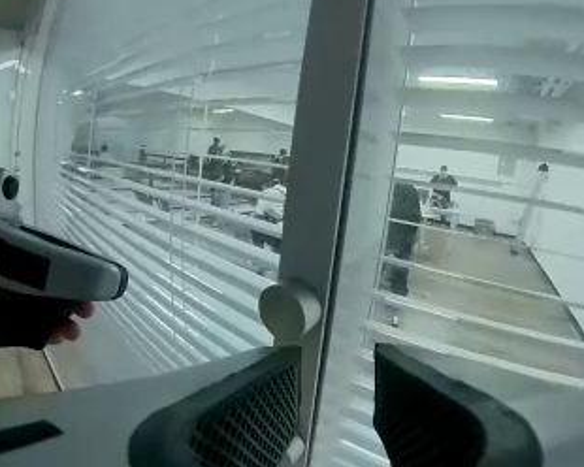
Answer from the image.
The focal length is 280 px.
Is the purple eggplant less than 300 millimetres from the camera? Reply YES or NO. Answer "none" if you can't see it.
none
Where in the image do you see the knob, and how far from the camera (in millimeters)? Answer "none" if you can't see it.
<285, 307>, 147 millimetres
